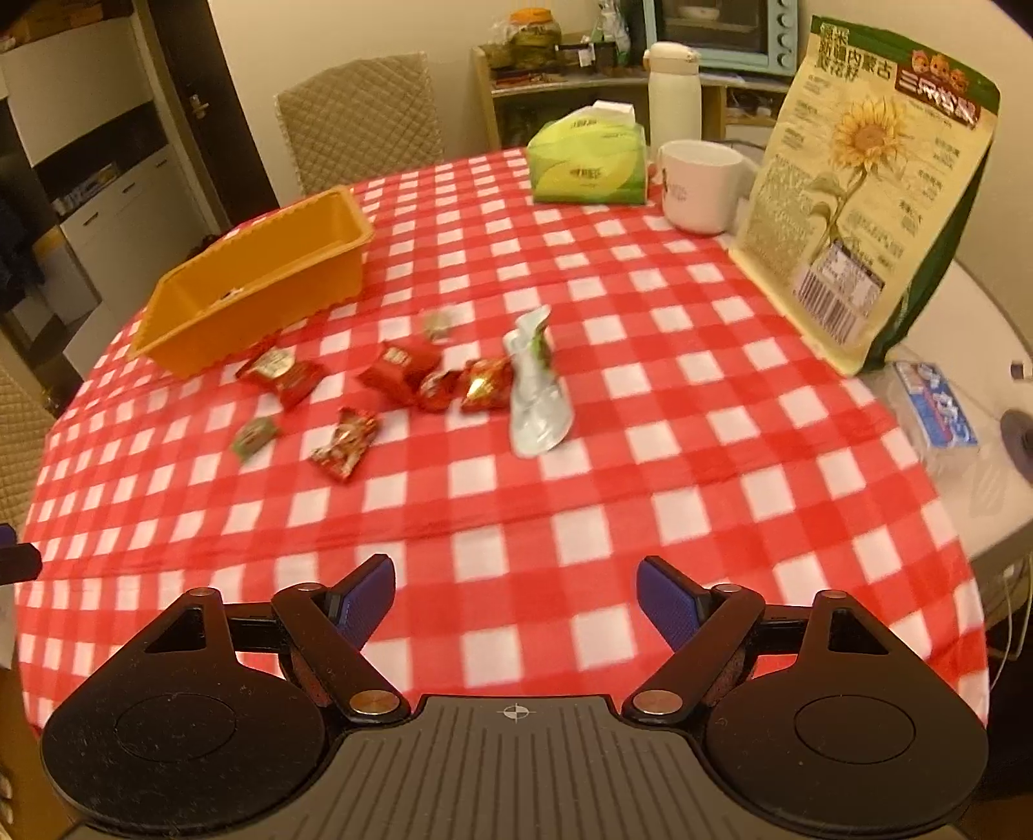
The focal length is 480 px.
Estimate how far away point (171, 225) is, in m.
2.170
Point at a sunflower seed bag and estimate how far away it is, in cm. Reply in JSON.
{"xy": [866, 188], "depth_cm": 23.7}
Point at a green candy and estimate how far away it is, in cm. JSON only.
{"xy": [254, 437], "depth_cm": 32.5}
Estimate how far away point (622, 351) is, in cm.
33.7
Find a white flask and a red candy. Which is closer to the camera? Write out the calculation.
White flask: pixel (672, 94), depth ≈ 44.9 cm
Red candy: pixel (346, 443), depth ≈ 30.3 cm
Comparison: 30.3 < 44.9
Closer to the camera: red candy
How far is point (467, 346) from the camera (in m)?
0.363
